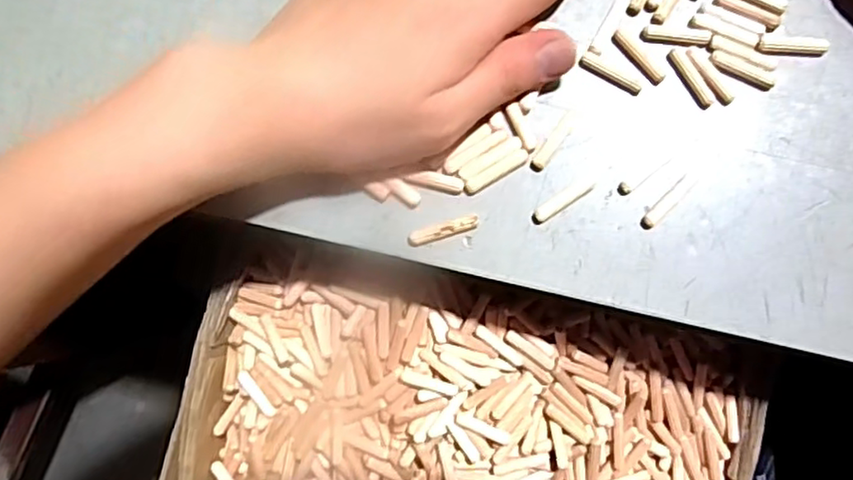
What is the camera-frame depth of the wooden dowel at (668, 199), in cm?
26.8
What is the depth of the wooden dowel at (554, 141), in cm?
27.0
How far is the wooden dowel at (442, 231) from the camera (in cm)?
26.6
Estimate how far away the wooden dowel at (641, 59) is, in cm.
27.4
